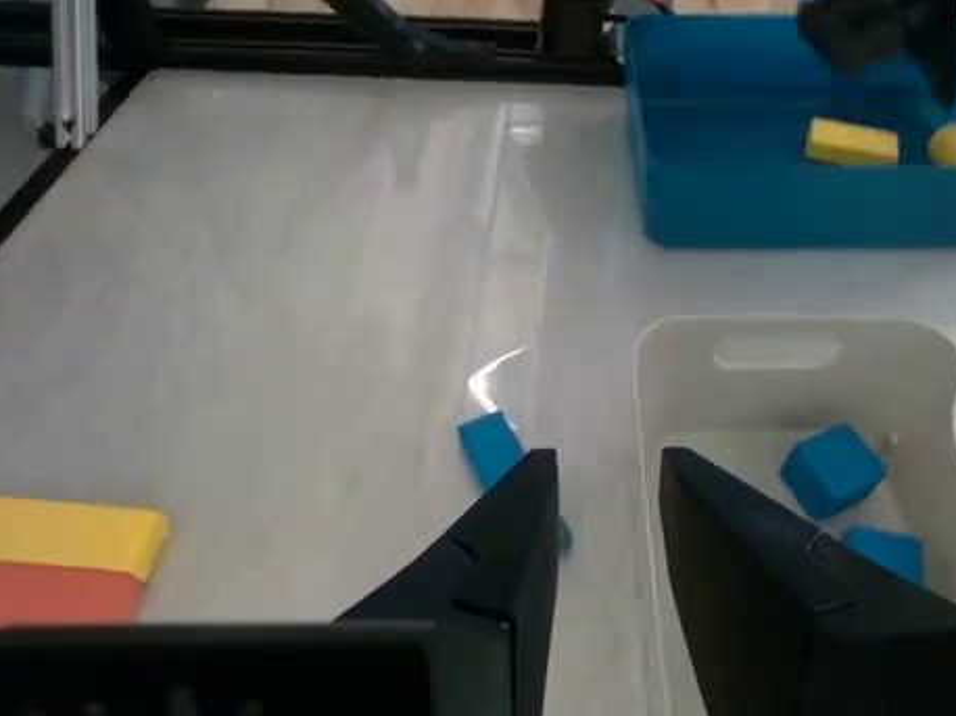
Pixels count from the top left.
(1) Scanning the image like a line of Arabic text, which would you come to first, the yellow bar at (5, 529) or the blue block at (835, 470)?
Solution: the blue block
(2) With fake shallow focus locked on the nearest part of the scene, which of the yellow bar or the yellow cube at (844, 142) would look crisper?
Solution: the yellow bar
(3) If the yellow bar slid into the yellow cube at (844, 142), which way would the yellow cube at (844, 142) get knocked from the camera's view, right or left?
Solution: right
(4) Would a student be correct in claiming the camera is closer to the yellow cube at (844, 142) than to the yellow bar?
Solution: no
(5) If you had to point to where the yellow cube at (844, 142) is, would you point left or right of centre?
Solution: right
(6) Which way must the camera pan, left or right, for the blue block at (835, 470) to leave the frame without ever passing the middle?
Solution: left
